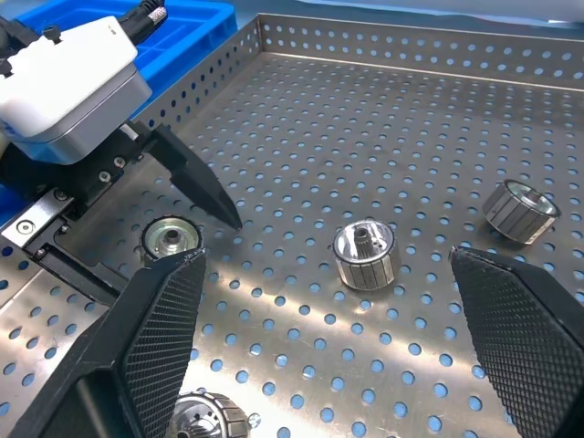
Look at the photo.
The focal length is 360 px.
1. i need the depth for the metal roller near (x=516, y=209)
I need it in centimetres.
21.7 centimetres
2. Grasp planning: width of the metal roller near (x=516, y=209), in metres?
0.036 metres
